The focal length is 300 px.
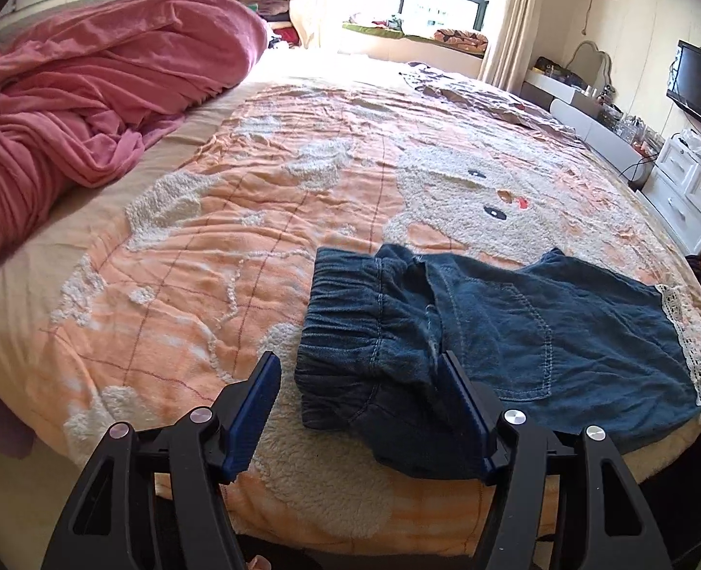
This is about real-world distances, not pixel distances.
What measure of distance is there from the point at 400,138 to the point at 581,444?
0.517 m

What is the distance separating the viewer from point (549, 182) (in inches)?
18.00

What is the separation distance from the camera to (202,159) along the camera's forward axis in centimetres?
35.9

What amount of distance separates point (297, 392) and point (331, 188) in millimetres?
232

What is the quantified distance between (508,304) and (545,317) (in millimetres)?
37

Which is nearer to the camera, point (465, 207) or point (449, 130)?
point (465, 207)

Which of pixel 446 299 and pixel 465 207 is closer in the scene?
pixel 446 299

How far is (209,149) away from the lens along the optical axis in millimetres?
388

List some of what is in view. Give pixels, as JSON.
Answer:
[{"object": "pink duvet", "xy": [66, 97]}]

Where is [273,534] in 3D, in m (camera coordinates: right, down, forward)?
(-0.044, 0.140, 0.120)

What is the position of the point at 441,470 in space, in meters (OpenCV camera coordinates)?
(0.046, 0.095, 0.126)

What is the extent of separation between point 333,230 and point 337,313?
0.152m

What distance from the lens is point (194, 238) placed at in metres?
0.244

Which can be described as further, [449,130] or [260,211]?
[449,130]

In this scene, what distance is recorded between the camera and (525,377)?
0.167m

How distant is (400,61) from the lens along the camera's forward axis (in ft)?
7.238

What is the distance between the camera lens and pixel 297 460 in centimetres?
13.9

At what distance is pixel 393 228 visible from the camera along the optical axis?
0.291m
